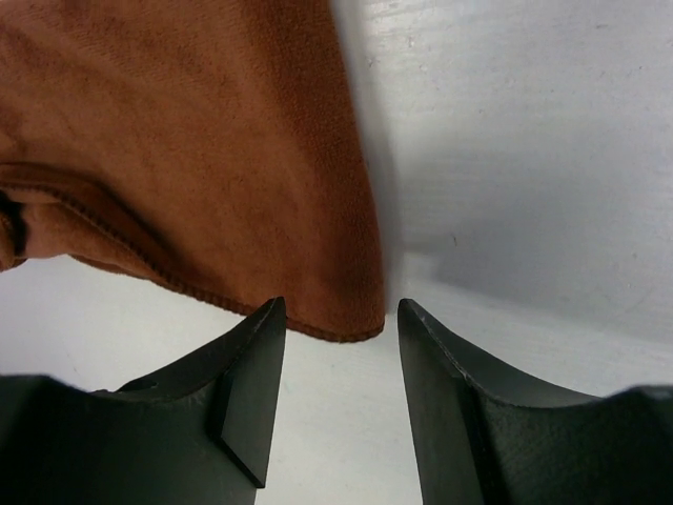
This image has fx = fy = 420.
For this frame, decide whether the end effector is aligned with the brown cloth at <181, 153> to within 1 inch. No
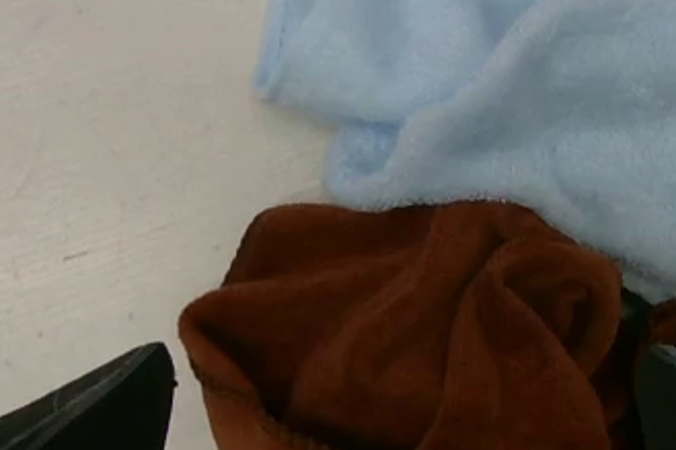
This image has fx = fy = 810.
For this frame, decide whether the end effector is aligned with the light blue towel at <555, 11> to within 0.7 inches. No
